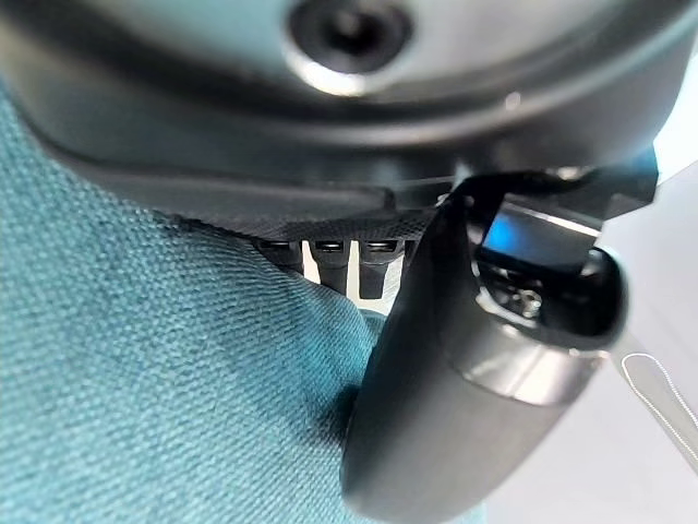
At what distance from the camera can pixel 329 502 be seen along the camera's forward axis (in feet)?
0.287

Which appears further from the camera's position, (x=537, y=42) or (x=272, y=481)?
(x=272, y=481)

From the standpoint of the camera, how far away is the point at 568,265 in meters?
0.060

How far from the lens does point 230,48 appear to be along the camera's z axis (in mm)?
43

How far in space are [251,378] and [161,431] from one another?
2.0cm

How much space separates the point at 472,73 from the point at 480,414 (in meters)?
0.054

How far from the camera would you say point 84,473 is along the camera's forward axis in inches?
2.02

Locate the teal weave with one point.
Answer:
(141, 404)

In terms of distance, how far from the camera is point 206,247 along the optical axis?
0.248 feet

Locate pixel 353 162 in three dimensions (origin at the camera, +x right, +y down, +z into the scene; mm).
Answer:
(-2, -18, 52)

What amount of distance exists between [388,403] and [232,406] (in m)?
0.034

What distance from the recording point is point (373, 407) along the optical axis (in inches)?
3.00

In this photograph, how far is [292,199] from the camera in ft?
0.193

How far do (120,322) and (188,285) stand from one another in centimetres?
1.4

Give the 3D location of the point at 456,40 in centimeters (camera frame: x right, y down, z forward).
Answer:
(1.2, -2.9, 4.2)

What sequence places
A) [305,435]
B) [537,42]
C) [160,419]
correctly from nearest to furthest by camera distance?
[537,42], [160,419], [305,435]

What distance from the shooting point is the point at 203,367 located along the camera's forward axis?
70 mm

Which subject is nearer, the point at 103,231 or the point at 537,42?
the point at 537,42
